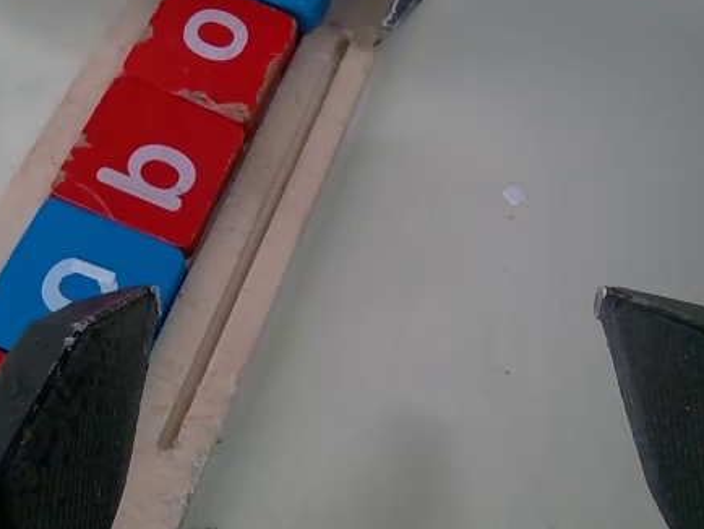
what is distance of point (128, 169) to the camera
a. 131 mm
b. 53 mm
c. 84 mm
a
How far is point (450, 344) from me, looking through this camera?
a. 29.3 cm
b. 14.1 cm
b
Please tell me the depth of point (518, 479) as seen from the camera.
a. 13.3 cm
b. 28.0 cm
a
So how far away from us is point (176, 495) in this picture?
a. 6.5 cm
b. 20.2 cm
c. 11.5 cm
c
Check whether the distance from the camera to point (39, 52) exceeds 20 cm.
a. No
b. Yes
a
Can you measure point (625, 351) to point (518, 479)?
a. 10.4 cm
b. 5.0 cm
b
